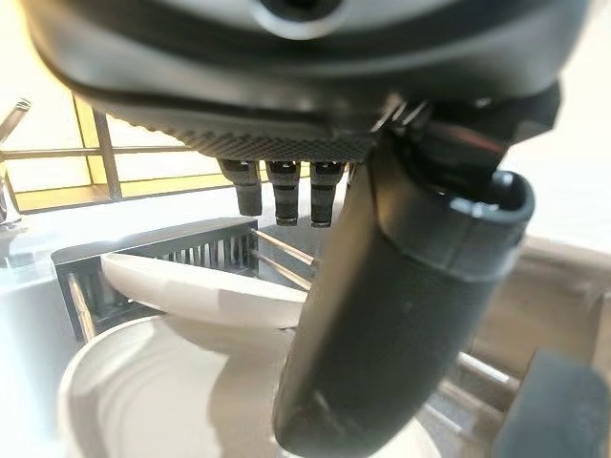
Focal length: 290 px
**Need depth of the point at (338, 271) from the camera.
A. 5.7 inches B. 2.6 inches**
B. 2.6 inches

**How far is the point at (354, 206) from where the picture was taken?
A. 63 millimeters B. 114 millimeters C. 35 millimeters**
A. 63 millimeters

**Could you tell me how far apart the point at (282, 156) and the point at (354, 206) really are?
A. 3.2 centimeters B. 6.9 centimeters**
A. 3.2 centimeters

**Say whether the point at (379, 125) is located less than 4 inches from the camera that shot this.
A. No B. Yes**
B. Yes

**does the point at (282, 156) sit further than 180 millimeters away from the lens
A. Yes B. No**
B. No

